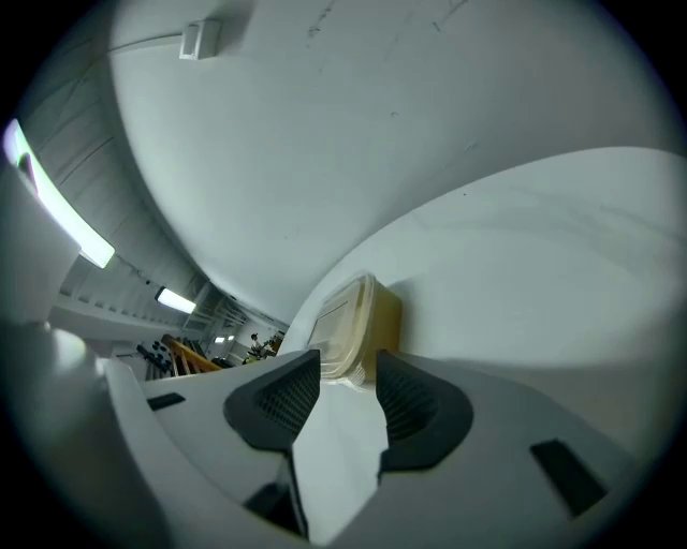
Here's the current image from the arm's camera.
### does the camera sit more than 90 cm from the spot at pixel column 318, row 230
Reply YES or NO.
NO

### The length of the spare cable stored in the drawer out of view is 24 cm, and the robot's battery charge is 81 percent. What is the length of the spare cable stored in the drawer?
The spare cable is 24 cm long.

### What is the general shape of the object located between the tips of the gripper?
Rectangular with rounded corners

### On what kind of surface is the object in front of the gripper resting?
It is resting on a smooth white surface.

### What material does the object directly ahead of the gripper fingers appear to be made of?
Plastic

